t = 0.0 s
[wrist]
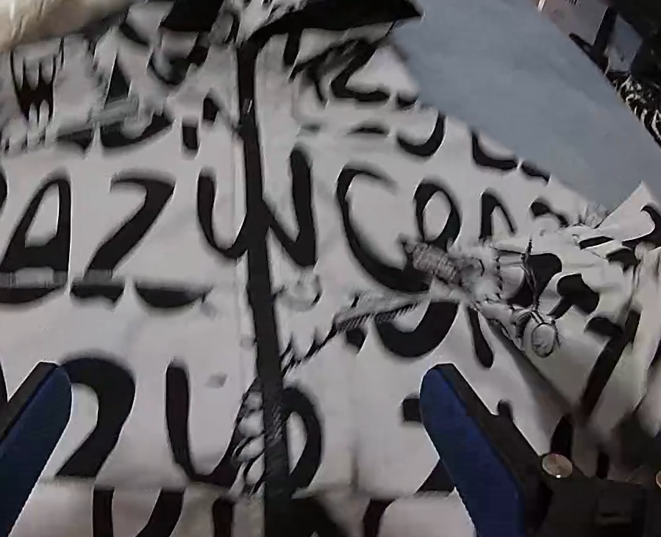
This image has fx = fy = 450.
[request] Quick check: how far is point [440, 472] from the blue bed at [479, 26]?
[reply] 0.552 metres
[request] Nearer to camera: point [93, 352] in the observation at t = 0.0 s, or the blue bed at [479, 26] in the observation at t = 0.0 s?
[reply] Point [93, 352] in the observation at t = 0.0 s
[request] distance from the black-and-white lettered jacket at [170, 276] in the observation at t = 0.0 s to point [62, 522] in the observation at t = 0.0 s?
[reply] 0.136 metres
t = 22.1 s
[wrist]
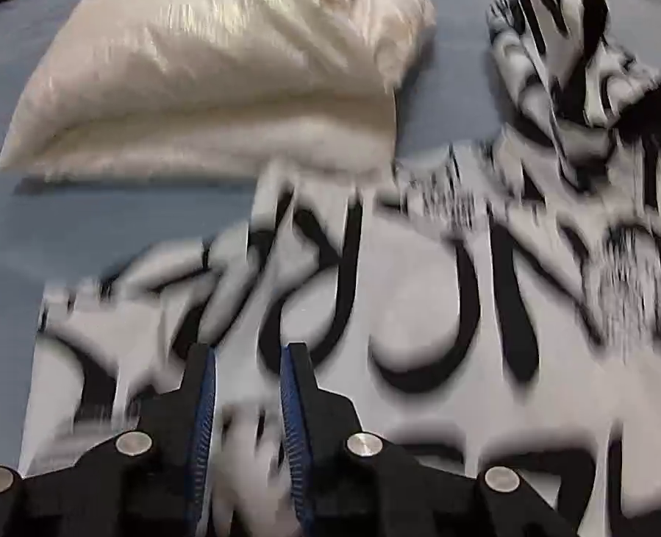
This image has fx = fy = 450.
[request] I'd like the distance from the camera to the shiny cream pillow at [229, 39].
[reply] 0.201 metres
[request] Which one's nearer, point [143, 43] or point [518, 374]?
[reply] Point [518, 374]
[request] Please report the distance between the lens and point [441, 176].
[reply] 0.236 metres
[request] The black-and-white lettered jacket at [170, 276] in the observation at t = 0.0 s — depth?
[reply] 0.227 metres
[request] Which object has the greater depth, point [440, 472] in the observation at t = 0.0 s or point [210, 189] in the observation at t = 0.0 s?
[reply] Point [210, 189] in the observation at t = 0.0 s
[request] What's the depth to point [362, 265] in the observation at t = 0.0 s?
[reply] 0.262 metres
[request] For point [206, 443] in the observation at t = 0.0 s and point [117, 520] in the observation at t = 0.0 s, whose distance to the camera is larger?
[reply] Point [206, 443] in the observation at t = 0.0 s
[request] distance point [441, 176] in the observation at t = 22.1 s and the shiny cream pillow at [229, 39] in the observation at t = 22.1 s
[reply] 0.131 metres
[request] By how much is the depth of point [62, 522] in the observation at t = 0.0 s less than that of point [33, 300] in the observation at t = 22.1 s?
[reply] 0.066 metres
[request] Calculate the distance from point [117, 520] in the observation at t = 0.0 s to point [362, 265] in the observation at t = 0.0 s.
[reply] 0.185 metres
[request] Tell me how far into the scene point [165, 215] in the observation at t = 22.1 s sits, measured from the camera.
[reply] 0.239 metres
